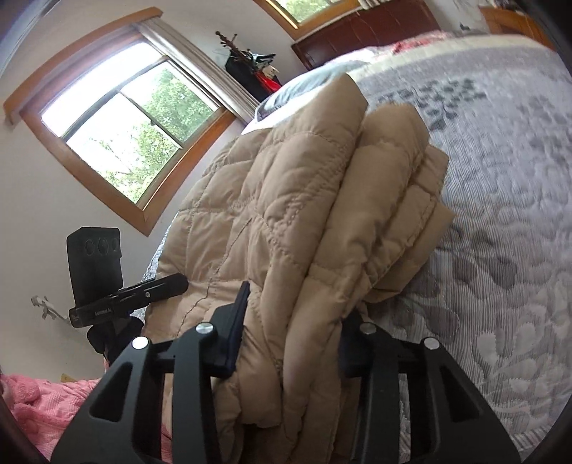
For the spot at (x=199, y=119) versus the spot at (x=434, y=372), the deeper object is the spot at (x=199, y=119).
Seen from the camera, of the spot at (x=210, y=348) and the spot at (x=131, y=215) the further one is the spot at (x=131, y=215).
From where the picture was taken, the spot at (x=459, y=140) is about 154 millimetres away.
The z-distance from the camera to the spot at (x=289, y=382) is 75 millimetres.
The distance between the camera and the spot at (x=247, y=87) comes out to 1964 millimetres.
